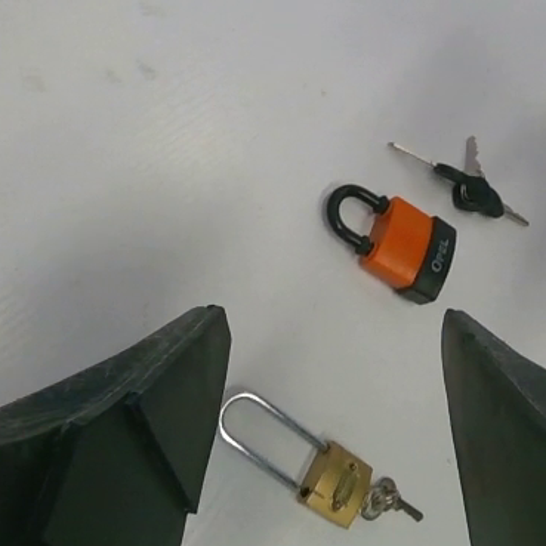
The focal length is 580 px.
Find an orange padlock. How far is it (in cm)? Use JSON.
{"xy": [409, 247], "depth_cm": 29.7}
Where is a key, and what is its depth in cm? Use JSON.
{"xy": [474, 196], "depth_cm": 34.7}
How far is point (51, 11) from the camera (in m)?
0.238
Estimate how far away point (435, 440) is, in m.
0.308
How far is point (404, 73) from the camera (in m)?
0.350
